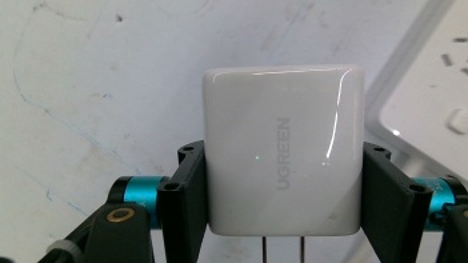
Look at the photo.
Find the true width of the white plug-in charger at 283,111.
Maybe 1.8in.
